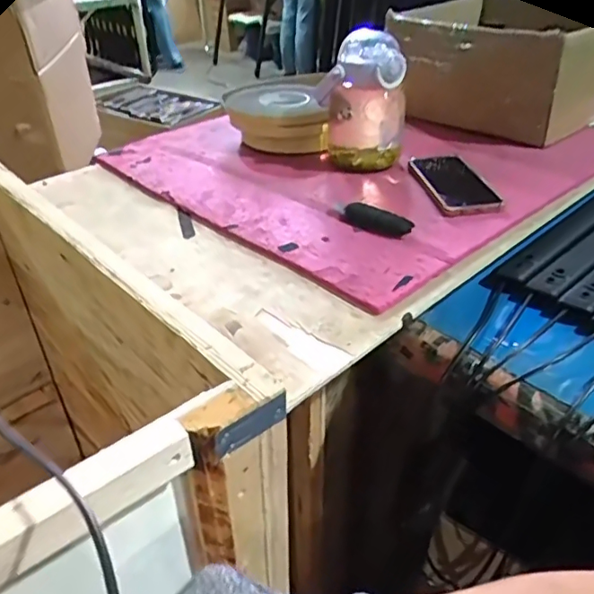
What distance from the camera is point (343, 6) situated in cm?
257.8

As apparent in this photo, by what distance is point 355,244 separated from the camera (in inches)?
25.08

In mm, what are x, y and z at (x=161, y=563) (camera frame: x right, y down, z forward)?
(-100, 197, 415)

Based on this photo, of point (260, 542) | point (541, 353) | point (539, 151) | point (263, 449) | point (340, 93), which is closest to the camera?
point (263, 449)

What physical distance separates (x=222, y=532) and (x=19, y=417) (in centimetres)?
63.4

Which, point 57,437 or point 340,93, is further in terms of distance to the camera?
point 57,437

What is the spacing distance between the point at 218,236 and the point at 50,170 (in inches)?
25.16

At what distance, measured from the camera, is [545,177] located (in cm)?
76.4

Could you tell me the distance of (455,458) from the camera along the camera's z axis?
0.982 metres

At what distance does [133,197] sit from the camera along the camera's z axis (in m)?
0.762

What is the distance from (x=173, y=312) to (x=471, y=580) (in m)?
0.707

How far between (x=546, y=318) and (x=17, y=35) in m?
0.999

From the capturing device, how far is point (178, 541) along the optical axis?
41.8 centimetres

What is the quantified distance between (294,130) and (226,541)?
1.834ft

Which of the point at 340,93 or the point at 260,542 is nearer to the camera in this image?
the point at 260,542

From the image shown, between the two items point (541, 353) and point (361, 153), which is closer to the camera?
point (541, 353)

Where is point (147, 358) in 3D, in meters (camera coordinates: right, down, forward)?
(-0.134, 0.055, 0.507)

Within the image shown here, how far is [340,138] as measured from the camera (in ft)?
2.614

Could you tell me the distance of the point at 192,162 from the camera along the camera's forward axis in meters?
0.844

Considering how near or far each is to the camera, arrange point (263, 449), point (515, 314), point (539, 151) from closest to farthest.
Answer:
point (263, 449) < point (515, 314) < point (539, 151)

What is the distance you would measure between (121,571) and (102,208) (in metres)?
0.490

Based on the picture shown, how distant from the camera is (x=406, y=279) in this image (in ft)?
1.912

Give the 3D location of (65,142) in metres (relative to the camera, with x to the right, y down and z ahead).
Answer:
(-0.618, -0.414, 1.505)
